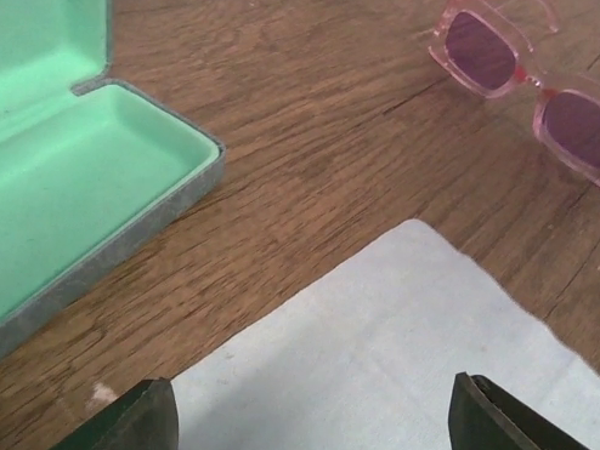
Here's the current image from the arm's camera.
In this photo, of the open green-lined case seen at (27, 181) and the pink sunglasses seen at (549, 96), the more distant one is the pink sunglasses.
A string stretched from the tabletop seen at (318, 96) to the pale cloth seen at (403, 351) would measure 14.5cm.
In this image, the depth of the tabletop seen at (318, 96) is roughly 25.5cm.
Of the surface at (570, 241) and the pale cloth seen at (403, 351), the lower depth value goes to the pale cloth seen at (403, 351).
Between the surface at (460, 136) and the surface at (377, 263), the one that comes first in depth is the surface at (377, 263).
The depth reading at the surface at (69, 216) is 17.5cm.
